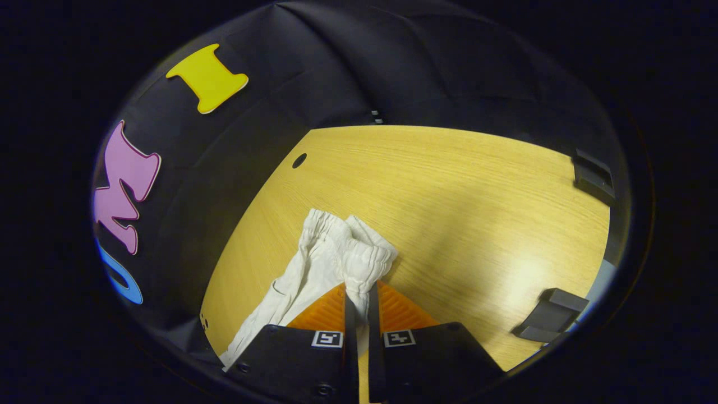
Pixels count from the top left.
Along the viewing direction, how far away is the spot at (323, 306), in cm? It's about 9.7 cm away.
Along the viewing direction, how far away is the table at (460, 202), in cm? It's about 17.7 cm away.
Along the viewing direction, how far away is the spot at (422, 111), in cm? It's about 52.2 cm away.
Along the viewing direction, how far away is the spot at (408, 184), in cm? It's about 22.8 cm away.
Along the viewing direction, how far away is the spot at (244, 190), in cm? It's about 49.2 cm away.
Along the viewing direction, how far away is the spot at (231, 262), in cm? It's about 40.7 cm away.
